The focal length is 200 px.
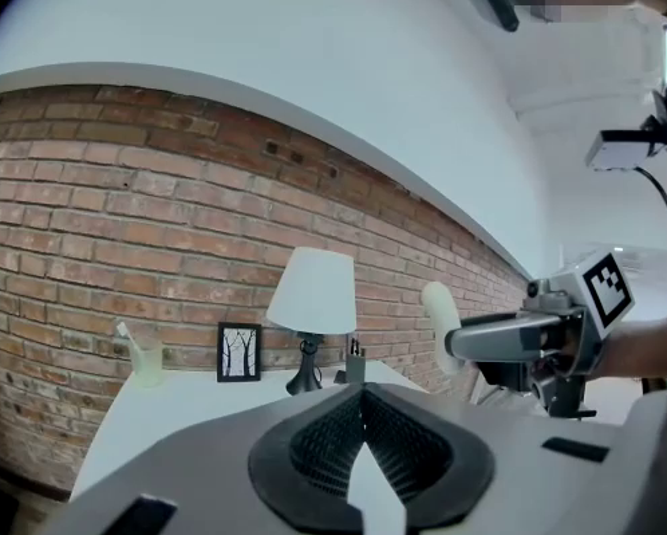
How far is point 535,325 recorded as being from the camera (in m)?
0.101

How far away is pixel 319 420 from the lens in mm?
66

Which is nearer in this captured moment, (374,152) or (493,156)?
(374,152)

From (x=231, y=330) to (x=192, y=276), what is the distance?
0.541 ft

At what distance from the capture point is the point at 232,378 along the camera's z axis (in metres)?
0.454

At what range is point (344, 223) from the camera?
0.651 metres

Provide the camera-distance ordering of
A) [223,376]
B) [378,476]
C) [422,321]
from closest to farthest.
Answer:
1. [378,476]
2. [223,376]
3. [422,321]

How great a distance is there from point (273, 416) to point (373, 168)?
0.760 meters

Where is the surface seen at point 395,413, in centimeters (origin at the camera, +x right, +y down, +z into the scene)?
(2.4, 6.0, 6.7)

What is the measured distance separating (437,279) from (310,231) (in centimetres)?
66.4

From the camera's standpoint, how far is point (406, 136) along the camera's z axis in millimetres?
572

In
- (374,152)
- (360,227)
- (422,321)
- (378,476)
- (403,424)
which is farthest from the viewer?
(422,321)

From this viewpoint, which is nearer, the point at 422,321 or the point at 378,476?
the point at 378,476

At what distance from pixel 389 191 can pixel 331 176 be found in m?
0.238

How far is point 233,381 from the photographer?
454 millimetres

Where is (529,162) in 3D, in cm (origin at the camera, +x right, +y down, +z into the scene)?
(195.3, -117.1, 141.8)

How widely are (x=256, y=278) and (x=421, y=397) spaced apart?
523mm

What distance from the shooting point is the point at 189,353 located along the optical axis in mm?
455

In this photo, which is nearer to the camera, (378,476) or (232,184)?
(378,476)

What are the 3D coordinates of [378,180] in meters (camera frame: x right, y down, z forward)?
(0.155, -0.319, 0.701)

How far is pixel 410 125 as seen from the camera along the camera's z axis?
0.579m

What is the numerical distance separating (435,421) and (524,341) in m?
0.114

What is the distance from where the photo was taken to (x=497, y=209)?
95.4cm
